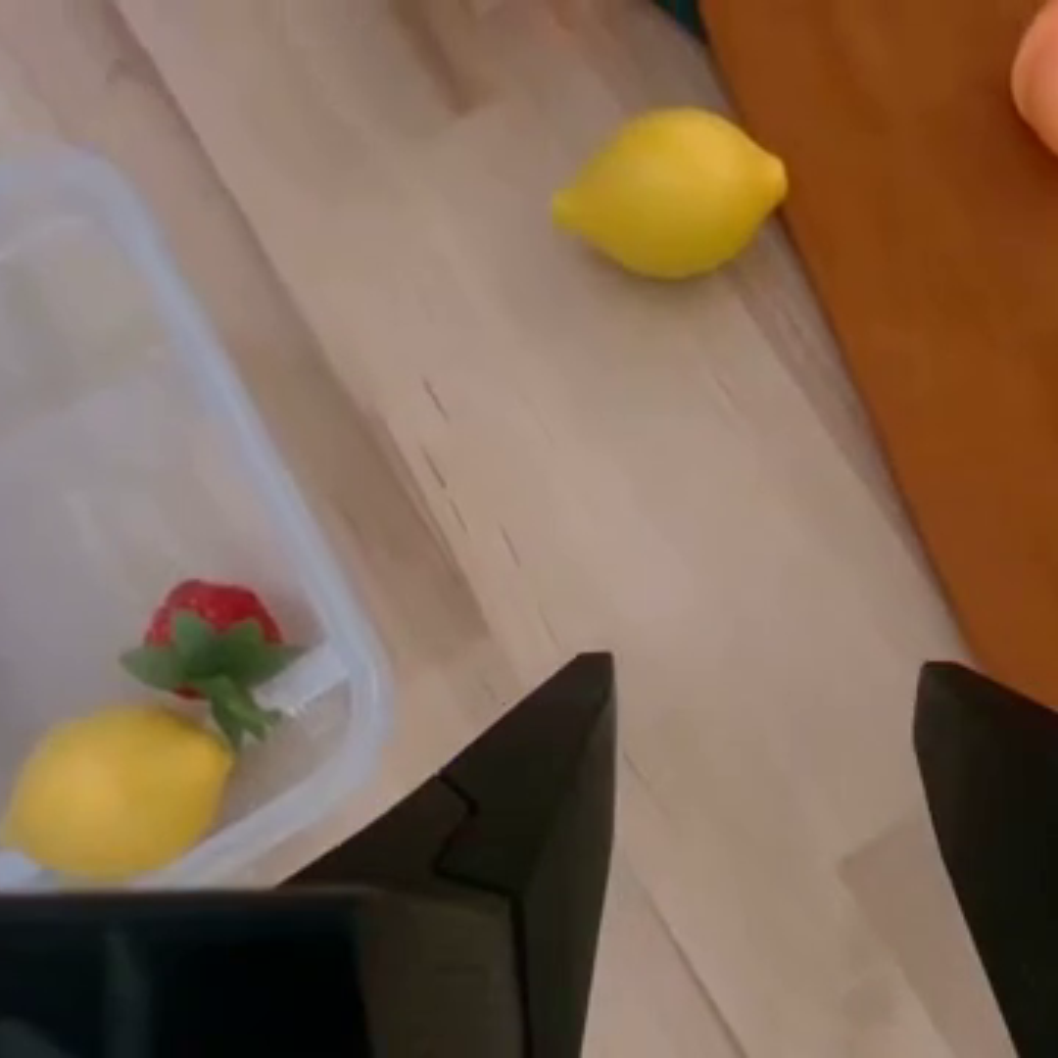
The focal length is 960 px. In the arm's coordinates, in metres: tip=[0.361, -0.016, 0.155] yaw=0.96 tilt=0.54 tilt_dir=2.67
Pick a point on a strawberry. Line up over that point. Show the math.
Strawberry: at (216, 648)
Where the gripper would land: (749, 705)
Gap right in the picture ≈ -0.134 m
Gap up in the picture ≈ 0.014 m
Picture right, in the arm's axes = (cos(yaw), sin(yaw)) = (cos(0.96), sin(0.96)) = (0.574, 0.819)
Picture up, in the arm's axes = (-sin(yaw), cos(yaw)) = (-0.819, 0.574)
Move = gap right × picture right + gap up × picture up = -0.134 × (0.574, 0.819) + 0.014 × (-0.819, 0.574) = (-0.088, -0.102) m
New position = tip + move = (0.361, -0.016) + (-0.088, -0.102) = (0.273, -0.118) m
Distance to move = √((-0.088)² + (-0.102)²) = 0.135 m
Lined up before moving (within 0.02 m)? 0.135 ≥ 0.02, so no
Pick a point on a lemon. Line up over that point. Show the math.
Lemon: at (674, 195)
Where the gripper would land: (749, 705)
Gap right in the picture ≈ -0.018 m
Gap up in the picture ≈ 0.130 m
Picture right, in the arm's axes = (cos(yaw), sin(yaw)) = (cos(0.96), sin(0.96)) = (0.574, 0.819)
Picture up, in the arm's axes = (-sin(yaw), cos(yaw)) = (-0.819, 0.574)
Move = gap right × picture right + gap up × picture up = -0.018 × (0.574, 0.819) + 0.130 × (-0.819, 0.574) = (-0.117, 0.060) m
New position = tip + move = (0.361, -0.016) + (-0.117, 0.060) = (0.244, 0.044) m
Distance to move = √((-0.117)² + 0.060²) = 0.131 m
Lined up before moving (within 0.02 m)? 0.131 ≥ 0.02, so no
